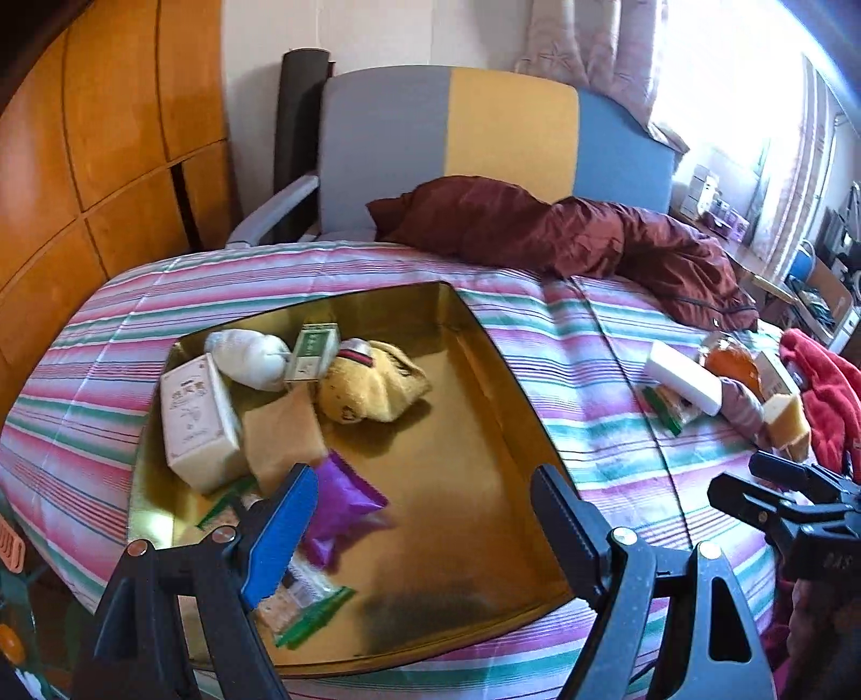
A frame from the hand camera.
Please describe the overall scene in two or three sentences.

A shiny gold tray containing several packets, boxes and soft items rests on a surface covered with a striped cloth, with black gripper jaws in the foreground. Further small items lie in a pile on the cloth to the right. Behind them are a crumpled dark red textile, a grey, yellow and blue backrest, and a bright window with curtains.

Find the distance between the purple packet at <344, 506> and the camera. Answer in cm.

17.6

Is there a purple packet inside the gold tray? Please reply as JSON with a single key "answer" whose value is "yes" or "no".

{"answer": "yes"}

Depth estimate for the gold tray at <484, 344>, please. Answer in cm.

25.8

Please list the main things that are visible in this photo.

The photo shows a gold tray holding assorted small items, a striped cloth, a dark red padded garment or cover, a multicoloured backrest, curtains, a window and black gripper jaws.

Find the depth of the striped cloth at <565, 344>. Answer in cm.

33.3

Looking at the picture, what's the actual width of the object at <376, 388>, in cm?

6.4

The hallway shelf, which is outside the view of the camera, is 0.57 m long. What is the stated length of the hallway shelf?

0.57 m

